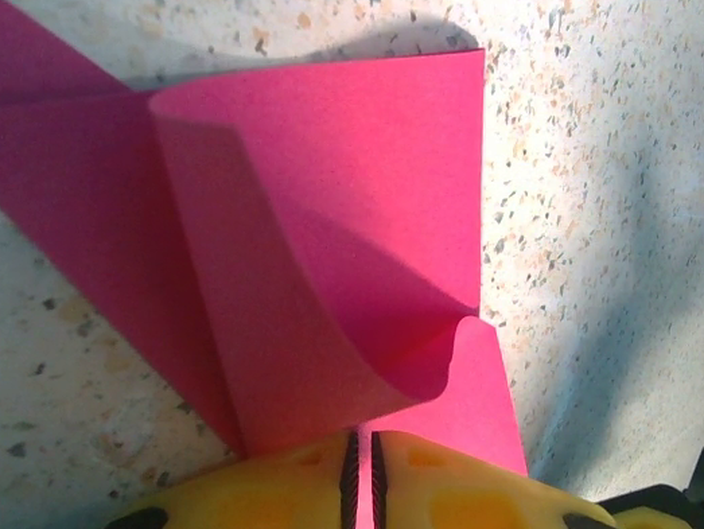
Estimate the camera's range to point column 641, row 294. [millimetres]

About 200 millimeters

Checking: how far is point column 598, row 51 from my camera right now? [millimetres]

About 124 millimeters

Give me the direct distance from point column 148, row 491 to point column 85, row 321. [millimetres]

About 27 millimeters

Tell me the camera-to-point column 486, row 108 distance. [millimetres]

About 99 millimeters

